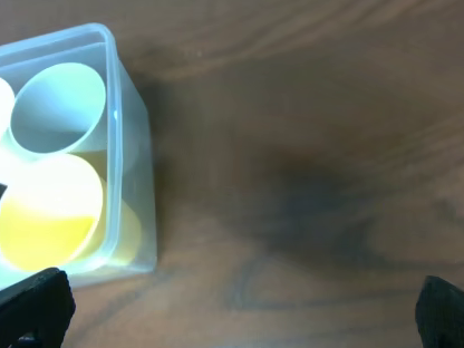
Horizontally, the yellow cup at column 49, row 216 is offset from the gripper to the left.
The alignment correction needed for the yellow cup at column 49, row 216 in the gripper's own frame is 138 millimetres left and 68 millimetres down.
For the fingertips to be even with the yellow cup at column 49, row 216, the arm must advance 151 millimetres.
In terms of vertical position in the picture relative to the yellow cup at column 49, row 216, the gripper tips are further down.
